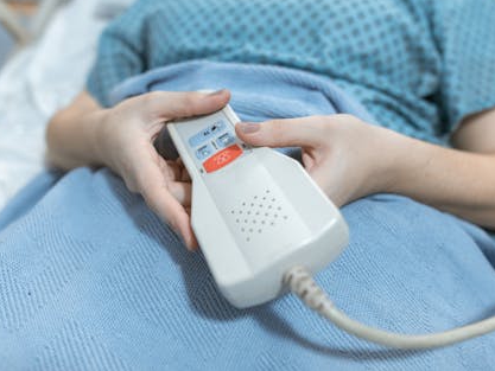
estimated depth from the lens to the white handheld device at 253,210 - 23in.
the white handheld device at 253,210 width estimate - 4in.
